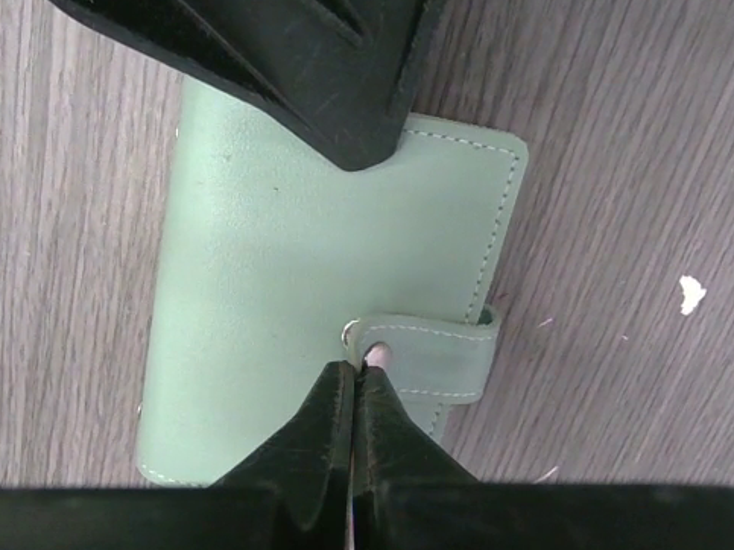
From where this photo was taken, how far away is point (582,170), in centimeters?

16 centimetres

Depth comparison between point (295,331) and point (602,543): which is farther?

point (295,331)

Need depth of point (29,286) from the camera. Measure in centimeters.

17 centimetres

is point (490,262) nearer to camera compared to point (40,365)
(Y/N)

Y

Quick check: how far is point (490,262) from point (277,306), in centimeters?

5 centimetres

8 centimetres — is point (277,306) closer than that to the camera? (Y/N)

N

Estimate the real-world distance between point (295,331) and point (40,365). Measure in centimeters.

8 centimetres

